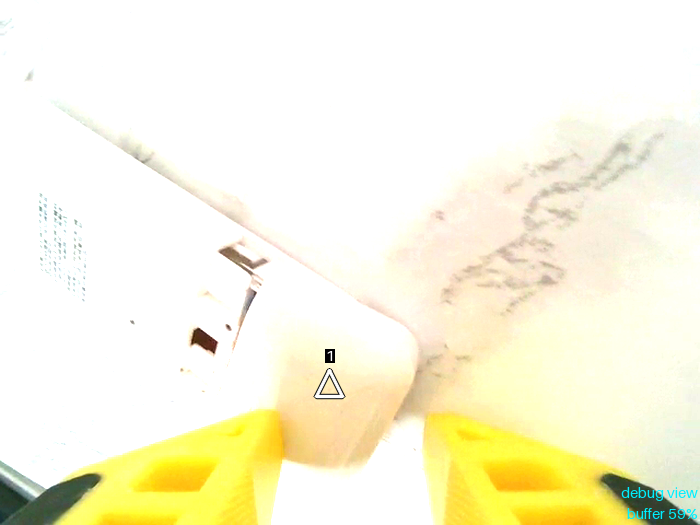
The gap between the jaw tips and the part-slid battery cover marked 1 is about 1.5 cm.
